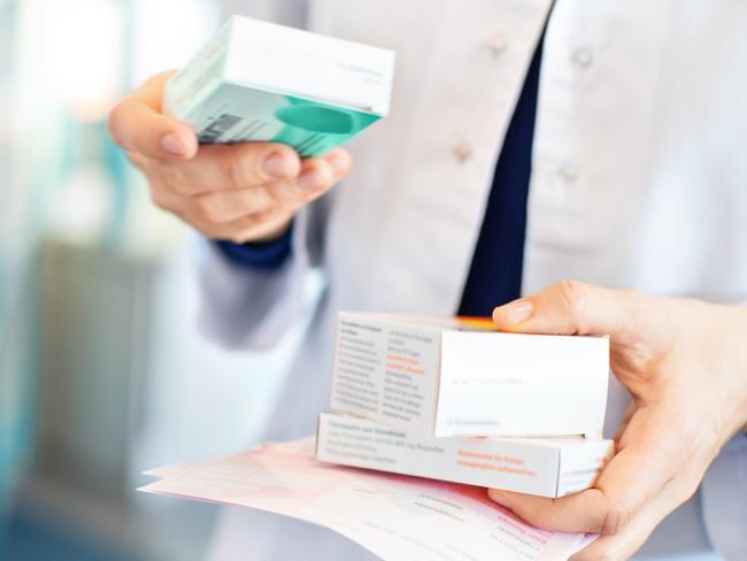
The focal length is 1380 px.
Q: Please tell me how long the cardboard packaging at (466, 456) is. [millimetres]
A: roughly 115 mm
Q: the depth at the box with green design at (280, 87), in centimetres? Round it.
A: roughly 55 cm
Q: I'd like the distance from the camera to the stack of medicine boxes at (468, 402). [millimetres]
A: roughly 545 mm
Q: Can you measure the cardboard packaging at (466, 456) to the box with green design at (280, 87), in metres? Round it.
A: roughly 0.17 m
